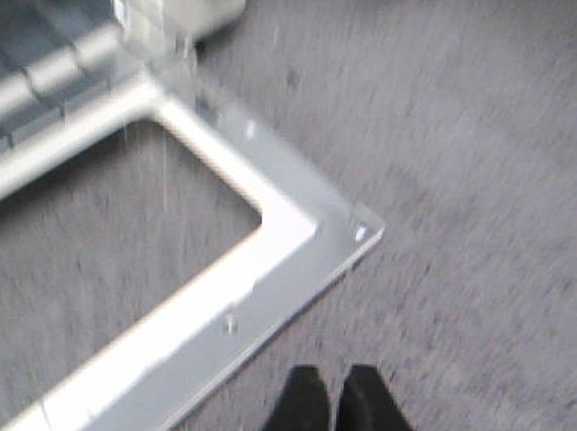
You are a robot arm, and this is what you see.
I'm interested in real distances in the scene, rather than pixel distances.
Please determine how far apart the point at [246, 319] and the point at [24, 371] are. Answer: The distance from the point at [246, 319] to the point at [24, 371] is 10 centimetres.
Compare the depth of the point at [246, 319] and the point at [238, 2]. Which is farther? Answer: Of the point at [246, 319] and the point at [238, 2], the camera is farther from the point at [238, 2].
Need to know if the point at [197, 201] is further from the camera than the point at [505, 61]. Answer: no
